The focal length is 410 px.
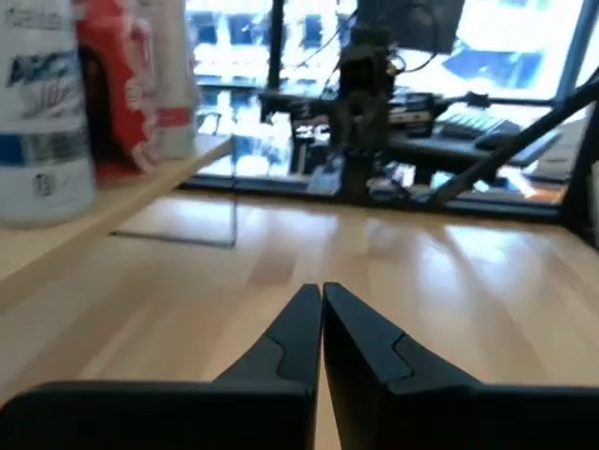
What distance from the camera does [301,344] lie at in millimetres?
70

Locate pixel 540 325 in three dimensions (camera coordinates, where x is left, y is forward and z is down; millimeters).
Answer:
(-245, 419, 102)

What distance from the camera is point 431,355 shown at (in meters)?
0.067

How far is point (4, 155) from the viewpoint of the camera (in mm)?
186

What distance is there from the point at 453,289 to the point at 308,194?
1.068 ft

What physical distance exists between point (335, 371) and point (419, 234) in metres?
0.562

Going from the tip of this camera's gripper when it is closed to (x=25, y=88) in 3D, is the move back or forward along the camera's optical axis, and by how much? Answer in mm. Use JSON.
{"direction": "forward", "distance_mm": 69}

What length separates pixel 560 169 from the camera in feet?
9.475

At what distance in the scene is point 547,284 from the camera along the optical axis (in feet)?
1.640

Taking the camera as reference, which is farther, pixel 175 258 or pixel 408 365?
pixel 175 258

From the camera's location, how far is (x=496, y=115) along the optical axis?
1.265m

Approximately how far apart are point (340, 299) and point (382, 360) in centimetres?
2.8

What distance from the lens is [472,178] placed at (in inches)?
26.85

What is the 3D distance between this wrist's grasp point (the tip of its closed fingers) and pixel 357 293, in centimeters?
35.4

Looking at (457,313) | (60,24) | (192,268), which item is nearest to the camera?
(60,24)

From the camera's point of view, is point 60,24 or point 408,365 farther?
point 60,24

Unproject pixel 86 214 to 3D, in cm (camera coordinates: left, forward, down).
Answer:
(12.5, 23.0, -0.6)

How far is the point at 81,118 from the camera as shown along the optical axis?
209mm

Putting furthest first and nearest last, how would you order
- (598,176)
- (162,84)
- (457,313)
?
(598,176)
(457,313)
(162,84)

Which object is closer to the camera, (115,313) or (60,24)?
(60,24)

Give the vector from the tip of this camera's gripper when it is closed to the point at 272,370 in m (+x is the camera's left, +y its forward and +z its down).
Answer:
(0.009, -0.049, 0.002)

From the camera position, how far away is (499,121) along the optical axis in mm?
1180

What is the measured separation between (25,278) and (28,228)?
1.89 inches

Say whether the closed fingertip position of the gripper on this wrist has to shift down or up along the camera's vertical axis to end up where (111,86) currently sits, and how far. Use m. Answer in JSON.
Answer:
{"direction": "up", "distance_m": 0.108}

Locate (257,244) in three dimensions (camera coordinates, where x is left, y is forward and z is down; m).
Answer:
(0.058, 0.553, 0.027)

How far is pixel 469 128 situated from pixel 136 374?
39.09 inches

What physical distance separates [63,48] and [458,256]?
50.8 centimetres
